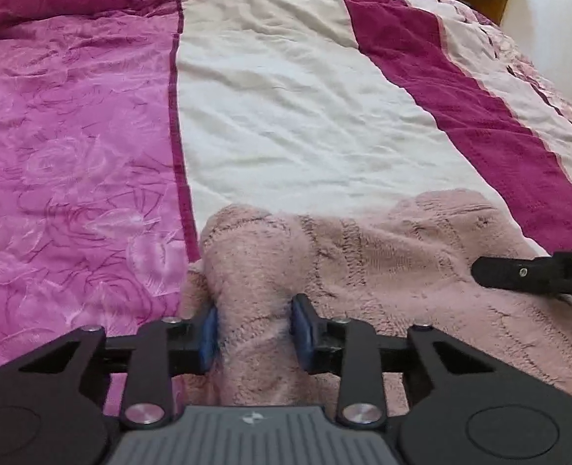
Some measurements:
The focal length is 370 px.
Question: How far does the point at [392, 105] lie from the point of view of this shot (millimetres)? Roughly is fine.
Answer: Approximately 391 mm.

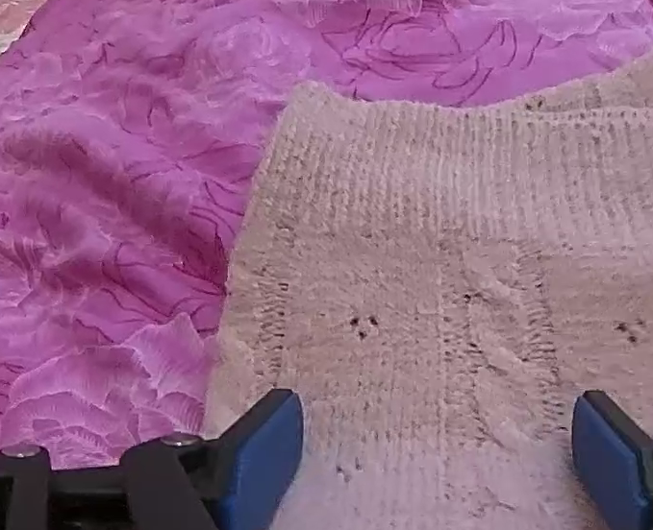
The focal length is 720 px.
Question: How far does the point at [372, 38] lie from the point of view of this shot (millimetres)? Roughly is fine.
Answer: Approximately 341 mm.

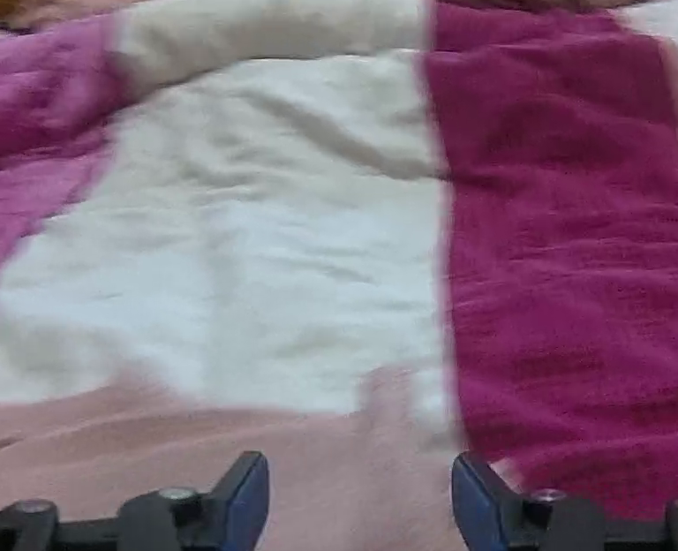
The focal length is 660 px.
Question: How far does the point at [429, 139] lie from the point of view of this shot (millimetres)? Roughly is fine.
Answer: Approximately 451 mm.

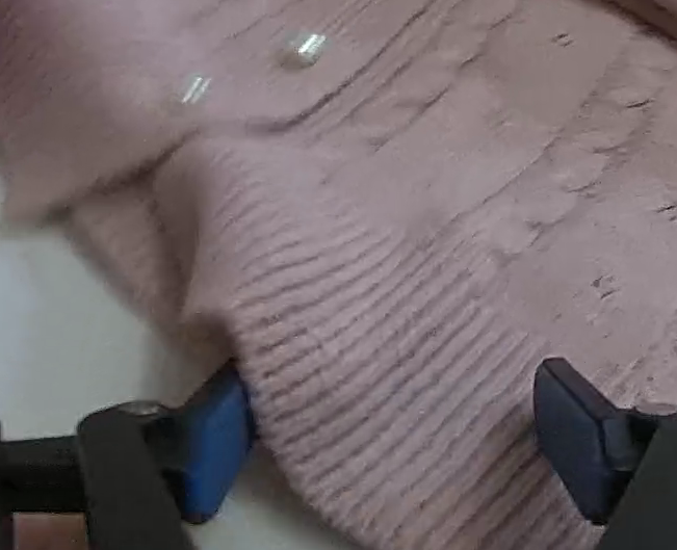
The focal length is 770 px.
Question: How far does the point at [568, 289] lie from the point of view of this shot (millimetres)? Roughly is fine.
Answer: Approximately 206 mm.

